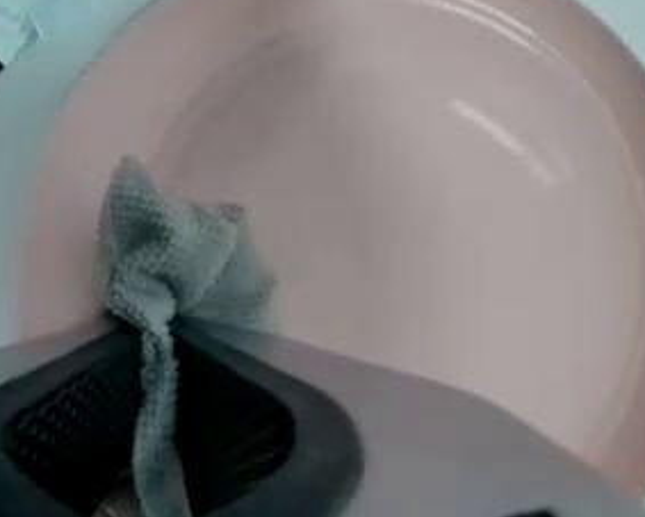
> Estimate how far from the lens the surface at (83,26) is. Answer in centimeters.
12.2 centimeters.
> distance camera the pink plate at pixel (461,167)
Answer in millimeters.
143 millimeters.
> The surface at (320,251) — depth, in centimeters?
13.0 centimeters.
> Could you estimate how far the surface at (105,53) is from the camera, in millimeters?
86 millimeters.
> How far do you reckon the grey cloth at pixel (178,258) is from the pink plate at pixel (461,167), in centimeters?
11.3 centimeters.
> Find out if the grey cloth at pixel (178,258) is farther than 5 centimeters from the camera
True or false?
True.
